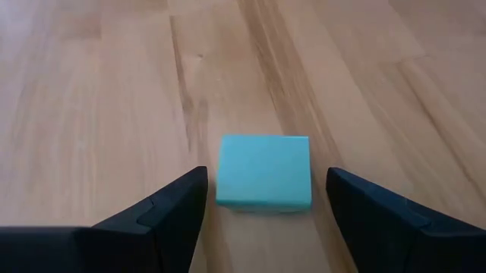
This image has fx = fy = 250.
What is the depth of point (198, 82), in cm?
14.0
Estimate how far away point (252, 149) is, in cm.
10.0
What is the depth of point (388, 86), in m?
0.131
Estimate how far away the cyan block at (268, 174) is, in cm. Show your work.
Actual span ≈ 3.6 cm
Endpoints: (216, 174), (311, 175)
Span in the image = sqrt((311 - 216)^2 + (175 - 174)^2) = 95 px
Depth = focal length * actual span / span in the image = 250 * 3.6 / 95 = 9.5 cm
